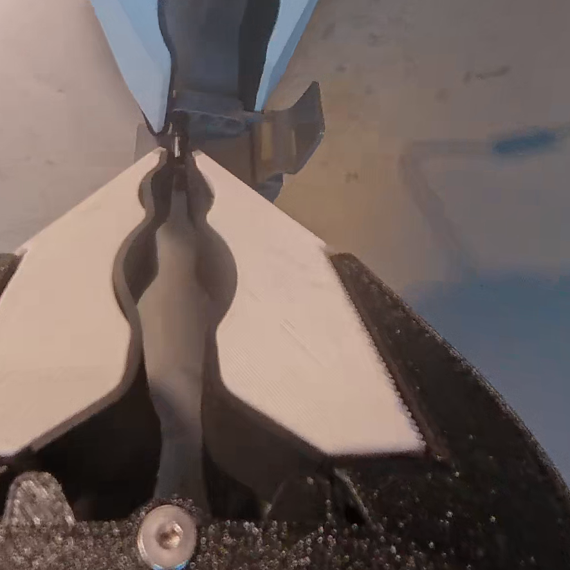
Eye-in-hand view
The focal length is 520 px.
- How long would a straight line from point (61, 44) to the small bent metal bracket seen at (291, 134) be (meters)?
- 0.081 m
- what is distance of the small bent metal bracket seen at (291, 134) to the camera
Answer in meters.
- 0.152 m
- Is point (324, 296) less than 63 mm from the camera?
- No
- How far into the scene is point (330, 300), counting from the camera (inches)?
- 3.6 in
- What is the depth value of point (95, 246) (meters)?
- 0.093 m
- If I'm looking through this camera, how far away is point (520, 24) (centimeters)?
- 18.1 cm
